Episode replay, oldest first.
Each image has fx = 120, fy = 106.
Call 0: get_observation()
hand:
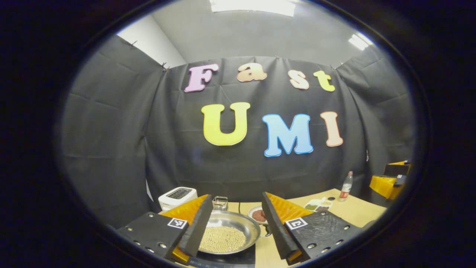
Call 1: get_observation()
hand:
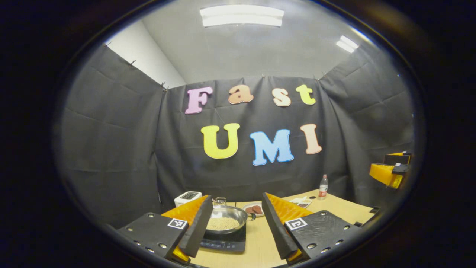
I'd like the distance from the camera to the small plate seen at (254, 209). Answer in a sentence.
Along the camera's viewing axis, the small plate seen at (254, 209) is 678 millimeters out.
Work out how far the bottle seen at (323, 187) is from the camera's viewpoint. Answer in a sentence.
Along the camera's viewing axis, the bottle seen at (323, 187) is 595 millimeters out.
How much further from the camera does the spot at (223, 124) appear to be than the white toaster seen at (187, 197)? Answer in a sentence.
The additional distance from the camera to the spot at (223, 124), beyond the white toaster seen at (187, 197), is 454 millimeters.
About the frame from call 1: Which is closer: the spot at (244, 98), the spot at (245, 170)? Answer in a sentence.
When the spot at (244, 98) and the spot at (245, 170) are compared by distance to the camera, the closer is the spot at (245, 170).
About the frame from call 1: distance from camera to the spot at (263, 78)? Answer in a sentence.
The camera sees the spot at (263, 78) at a depth of 1229 millimeters.
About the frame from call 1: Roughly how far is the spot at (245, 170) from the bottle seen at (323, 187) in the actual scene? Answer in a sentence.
The estimated distance from the bottle seen at (323, 187) to the spot at (245, 170) is 652 millimeters.
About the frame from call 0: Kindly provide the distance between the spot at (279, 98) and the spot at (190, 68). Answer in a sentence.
The estimated distance from the spot at (190, 68) to the spot at (279, 98) is 953 millimeters.
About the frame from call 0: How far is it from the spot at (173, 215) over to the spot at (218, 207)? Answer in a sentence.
Measured in 3D, the distance from the spot at (173, 215) to the spot at (218, 207) is 601 millimeters.
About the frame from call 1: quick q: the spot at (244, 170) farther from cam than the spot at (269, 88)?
no
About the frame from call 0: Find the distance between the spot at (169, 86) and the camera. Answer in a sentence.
Looking through the camera, the spot at (169, 86) is about 936 millimeters away.
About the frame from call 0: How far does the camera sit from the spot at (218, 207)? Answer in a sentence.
The spot at (218, 207) sits 550 millimeters from the camera.
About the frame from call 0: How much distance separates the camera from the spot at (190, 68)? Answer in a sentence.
In camera coordinates, the spot at (190, 68) has a depth of 978 millimeters.
